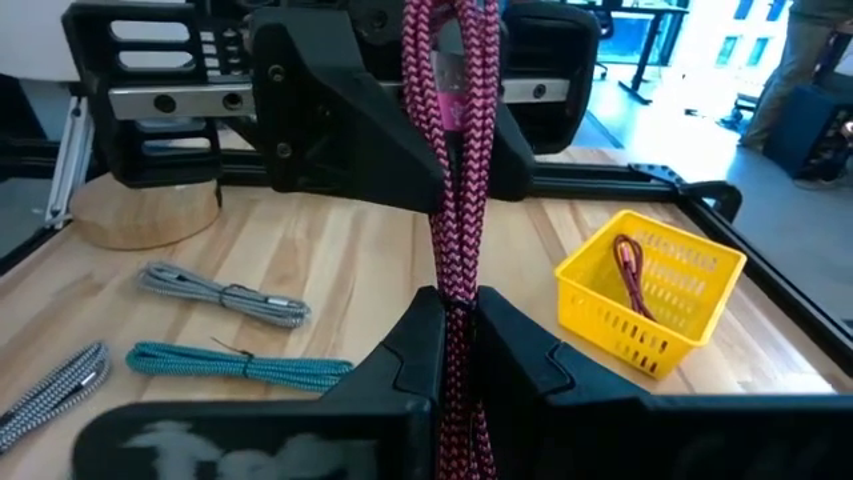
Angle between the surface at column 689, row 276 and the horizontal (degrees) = 64 degrees
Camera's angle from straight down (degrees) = 56 degrees
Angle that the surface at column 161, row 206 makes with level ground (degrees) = 4 degrees
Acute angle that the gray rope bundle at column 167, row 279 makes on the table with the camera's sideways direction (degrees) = 18 degrees
